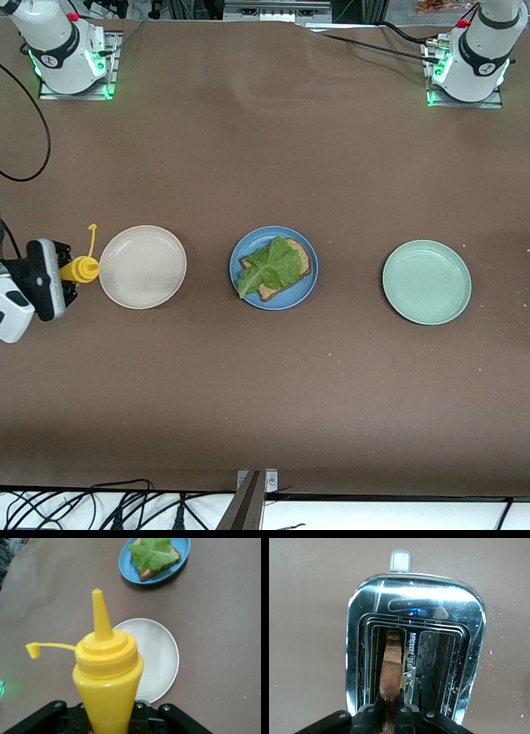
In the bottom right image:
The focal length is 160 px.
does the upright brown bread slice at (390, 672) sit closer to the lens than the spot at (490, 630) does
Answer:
yes
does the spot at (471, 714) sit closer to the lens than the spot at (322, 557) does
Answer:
no
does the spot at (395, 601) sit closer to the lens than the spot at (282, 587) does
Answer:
yes
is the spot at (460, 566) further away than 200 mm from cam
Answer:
yes
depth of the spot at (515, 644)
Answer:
about 339 mm
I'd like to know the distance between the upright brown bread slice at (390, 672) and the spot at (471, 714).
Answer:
about 353 mm
